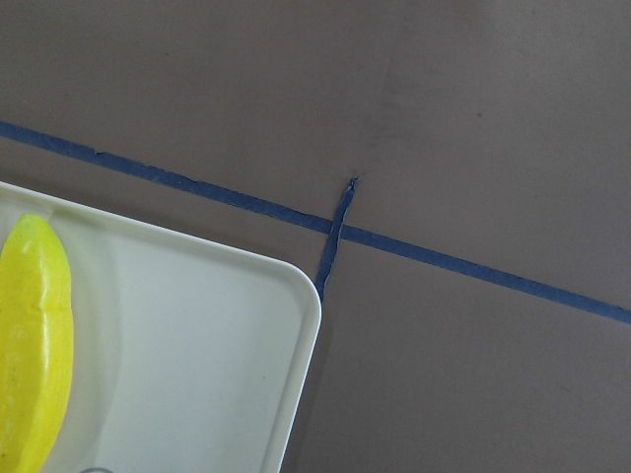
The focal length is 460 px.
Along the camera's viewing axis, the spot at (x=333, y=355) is 31.0 cm out.
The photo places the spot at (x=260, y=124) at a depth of 31.5 cm.
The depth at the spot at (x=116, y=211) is 30.2 cm.
